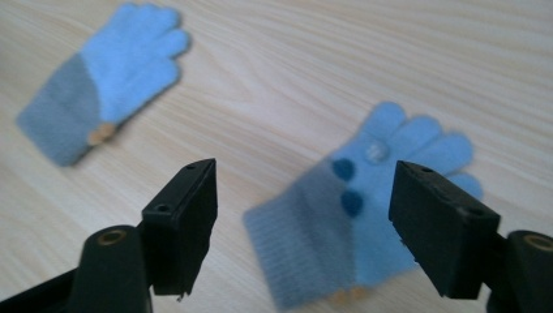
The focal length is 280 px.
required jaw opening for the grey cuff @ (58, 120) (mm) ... 54
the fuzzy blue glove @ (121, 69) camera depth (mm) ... 200
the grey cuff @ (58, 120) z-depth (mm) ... 191
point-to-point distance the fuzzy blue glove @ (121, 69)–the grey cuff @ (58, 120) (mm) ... 55
